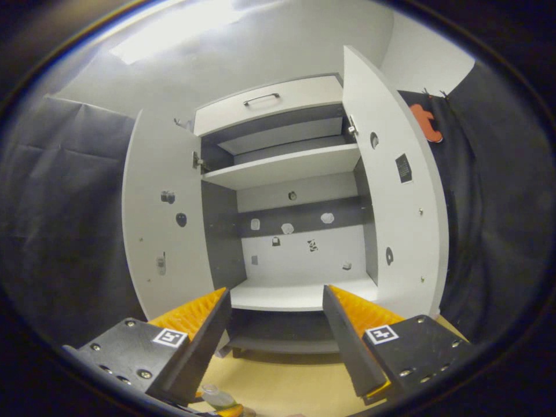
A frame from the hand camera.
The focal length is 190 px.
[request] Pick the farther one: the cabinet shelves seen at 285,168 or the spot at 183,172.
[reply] The cabinet shelves seen at 285,168
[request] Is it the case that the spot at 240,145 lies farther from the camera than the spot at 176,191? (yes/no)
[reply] Yes
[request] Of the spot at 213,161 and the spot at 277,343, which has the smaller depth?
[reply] The spot at 277,343
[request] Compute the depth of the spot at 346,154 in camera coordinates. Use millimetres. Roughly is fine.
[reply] 459mm
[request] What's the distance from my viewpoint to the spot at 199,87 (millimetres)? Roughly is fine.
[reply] 1284mm
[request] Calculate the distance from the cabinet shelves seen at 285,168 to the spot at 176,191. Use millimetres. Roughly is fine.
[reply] 318mm
